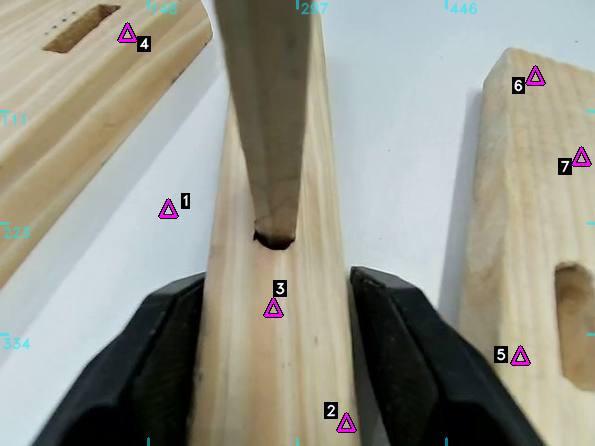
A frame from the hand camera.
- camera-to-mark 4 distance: 5.4 in
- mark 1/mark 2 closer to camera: Mark 2
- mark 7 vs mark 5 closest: Mark 5
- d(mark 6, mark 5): 5.3 in
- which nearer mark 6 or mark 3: Mark 3
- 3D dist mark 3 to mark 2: 1.3 in
